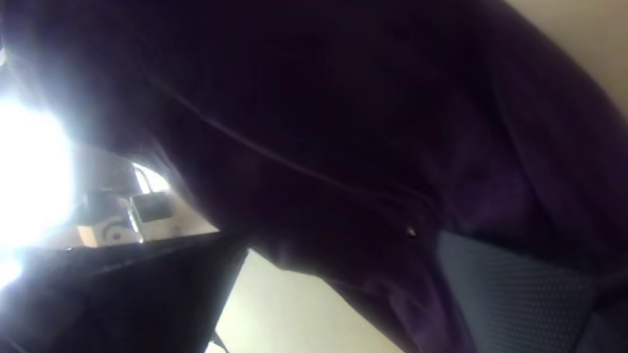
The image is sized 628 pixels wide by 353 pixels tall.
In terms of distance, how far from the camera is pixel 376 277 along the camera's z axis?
0.411ft

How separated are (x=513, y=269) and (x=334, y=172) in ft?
0.243

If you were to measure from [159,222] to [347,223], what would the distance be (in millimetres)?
398

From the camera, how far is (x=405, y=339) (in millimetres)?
144

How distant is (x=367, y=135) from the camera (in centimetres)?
11.0

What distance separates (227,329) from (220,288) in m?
0.352

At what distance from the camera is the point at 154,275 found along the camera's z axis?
6.2 centimetres

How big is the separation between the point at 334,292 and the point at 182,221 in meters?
0.292

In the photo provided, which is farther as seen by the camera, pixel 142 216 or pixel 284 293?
pixel 142 216

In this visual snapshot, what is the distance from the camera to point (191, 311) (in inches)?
2.91

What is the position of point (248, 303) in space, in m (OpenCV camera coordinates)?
(-0.072, 0.135, 0.309)

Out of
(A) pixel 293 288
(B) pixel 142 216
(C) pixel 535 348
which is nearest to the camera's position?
(C) pixel 535 348

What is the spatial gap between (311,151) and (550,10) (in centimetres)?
11.7

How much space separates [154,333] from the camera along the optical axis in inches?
2.37

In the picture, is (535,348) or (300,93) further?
(300,93)

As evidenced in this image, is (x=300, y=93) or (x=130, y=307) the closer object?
(x=130, y=307)

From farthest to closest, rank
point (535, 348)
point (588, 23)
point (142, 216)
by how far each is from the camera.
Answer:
point (142, 216) > point (588, 23) > point (535, 348)

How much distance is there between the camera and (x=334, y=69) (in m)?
0.109

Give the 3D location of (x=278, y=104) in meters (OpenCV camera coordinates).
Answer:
(-0.014, -0.028, 0.118)

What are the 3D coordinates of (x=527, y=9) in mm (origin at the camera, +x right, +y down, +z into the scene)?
(88, -69, 94)

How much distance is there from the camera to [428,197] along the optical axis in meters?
0.106

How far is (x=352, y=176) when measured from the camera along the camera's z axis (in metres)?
0.117

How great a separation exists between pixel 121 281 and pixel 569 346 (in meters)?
0.088
